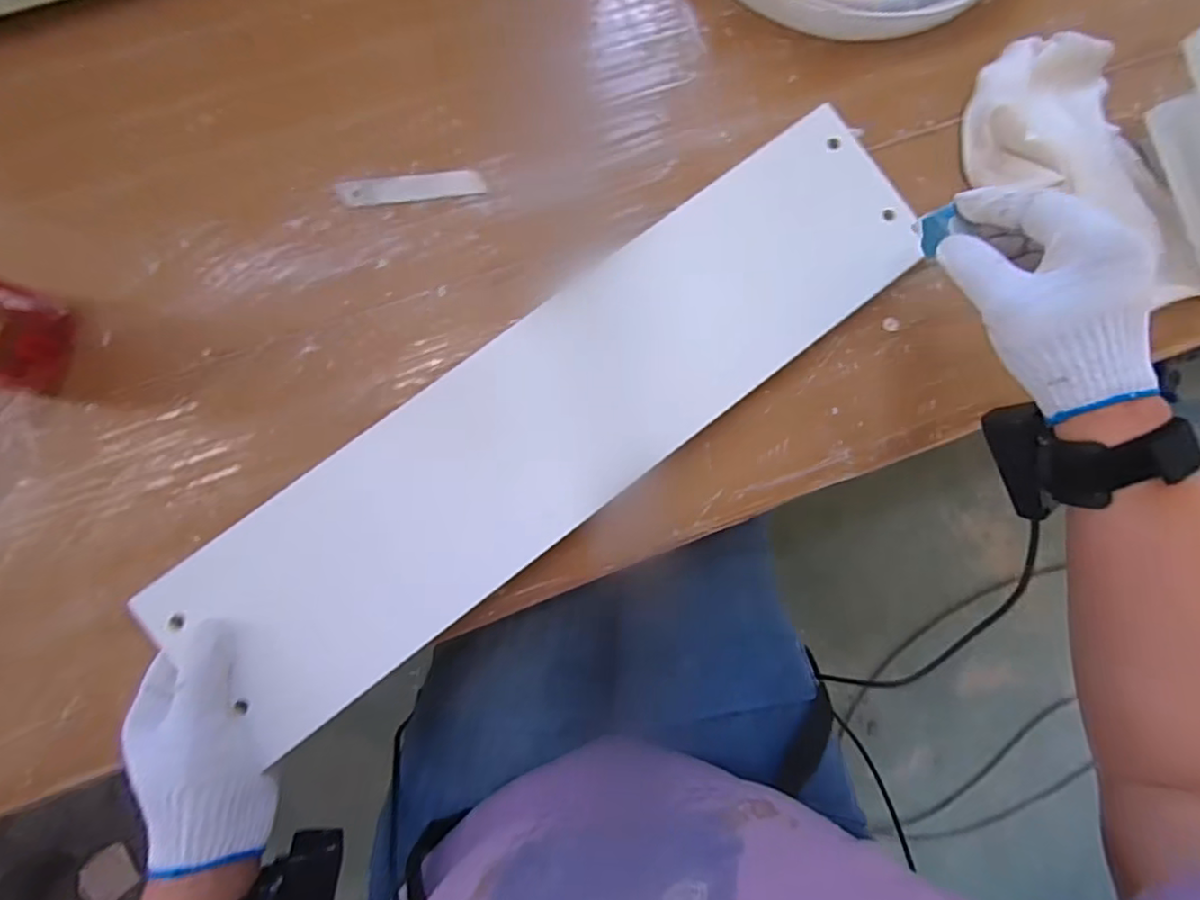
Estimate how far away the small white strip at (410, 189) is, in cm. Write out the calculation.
Edge pixels: (337, 196), (485, 181)
Physical size ≈ 10.2 cm
Apparent size = √((485 − 337)² + (196 − 181)²) = 149 px
Focal length ≈ 580 px
Depth = focal length × physical size ÷ apparent size = 580 × 10.2 ÷ 149 = 39.7 cm
